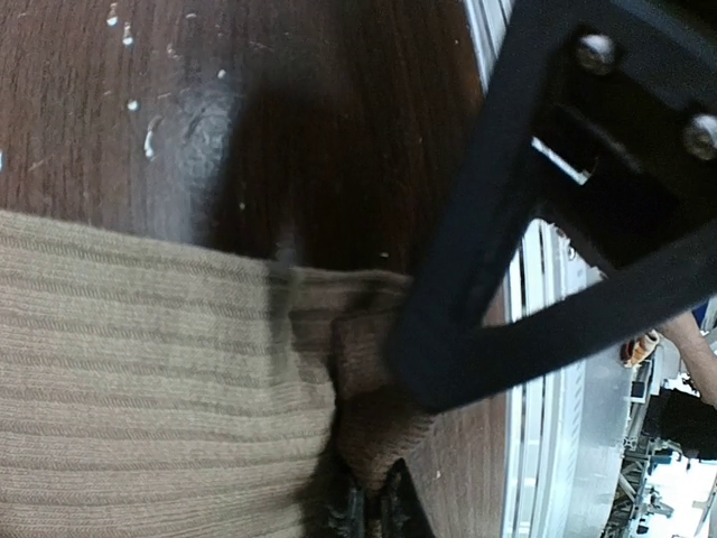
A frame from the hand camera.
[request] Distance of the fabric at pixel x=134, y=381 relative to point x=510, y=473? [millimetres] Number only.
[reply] 186
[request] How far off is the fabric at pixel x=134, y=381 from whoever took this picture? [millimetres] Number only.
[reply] 57
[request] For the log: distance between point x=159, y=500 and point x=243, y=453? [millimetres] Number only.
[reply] 21
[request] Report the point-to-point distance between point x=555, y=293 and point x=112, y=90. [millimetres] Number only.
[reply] 220
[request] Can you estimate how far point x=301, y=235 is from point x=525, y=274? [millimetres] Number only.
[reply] 128
